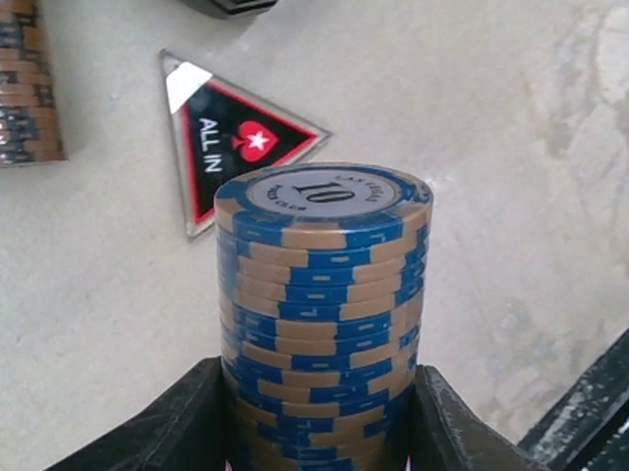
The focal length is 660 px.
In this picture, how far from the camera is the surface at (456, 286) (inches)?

Around 11.6 inches.

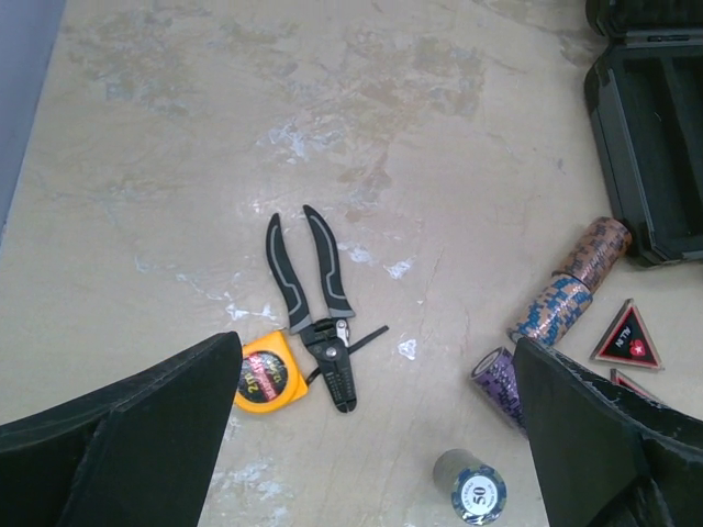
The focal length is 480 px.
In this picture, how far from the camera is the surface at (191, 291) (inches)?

Around 16.1 inches.

